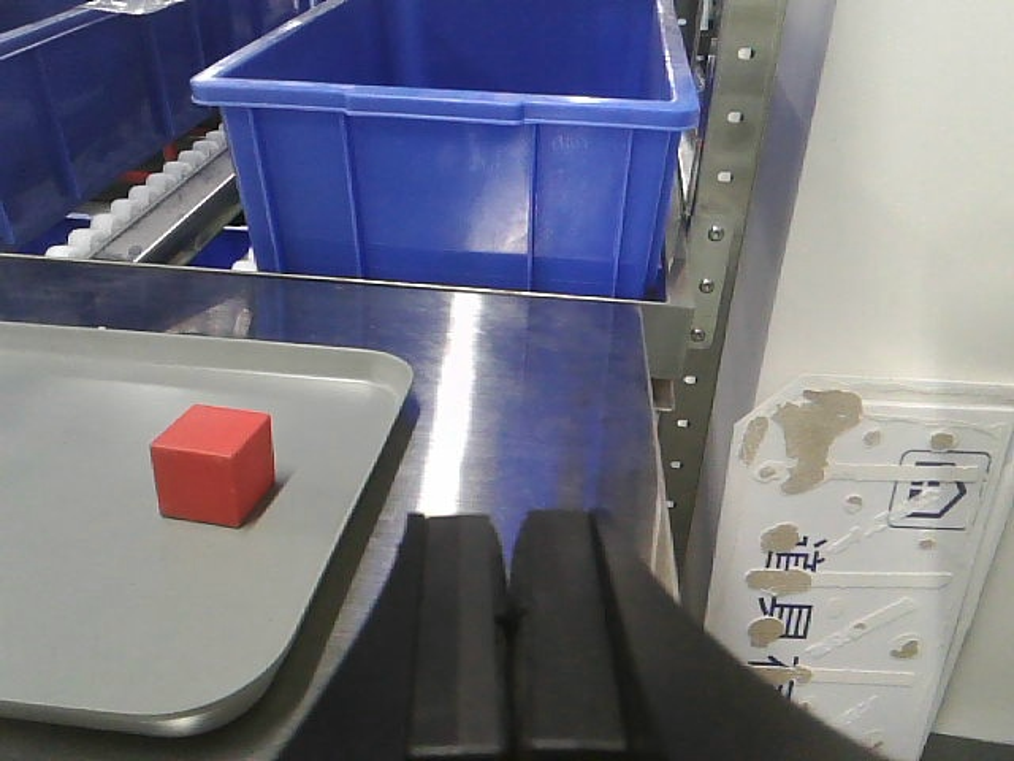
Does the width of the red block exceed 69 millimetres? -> No.
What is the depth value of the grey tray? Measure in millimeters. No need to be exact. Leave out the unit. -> 301
